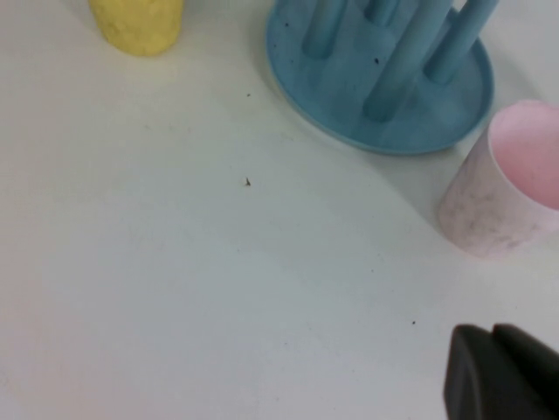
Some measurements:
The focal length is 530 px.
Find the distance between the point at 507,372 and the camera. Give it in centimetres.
9.2
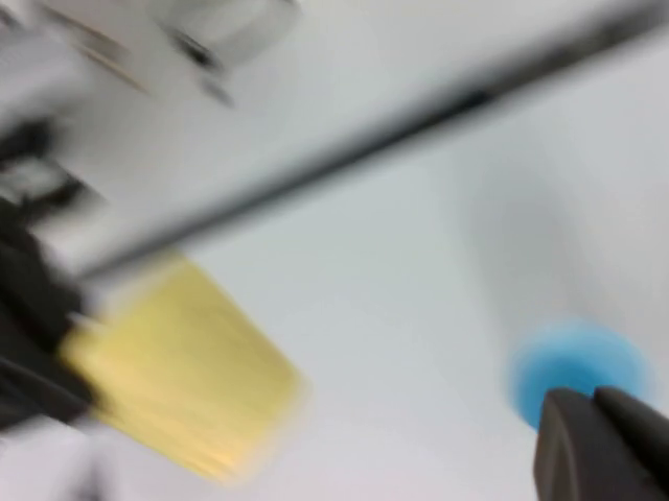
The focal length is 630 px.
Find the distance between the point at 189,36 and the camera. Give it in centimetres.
69.1
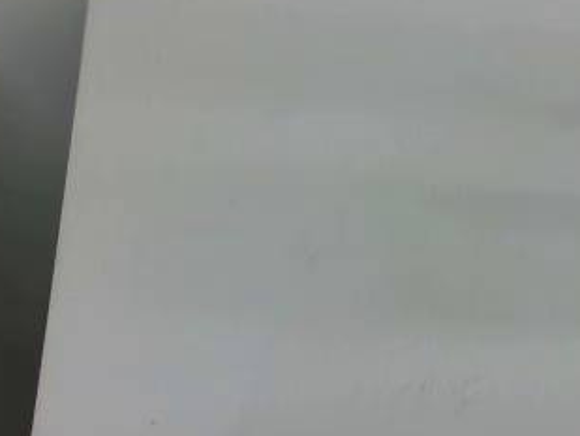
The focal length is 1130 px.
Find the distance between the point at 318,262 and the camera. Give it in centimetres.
38.9
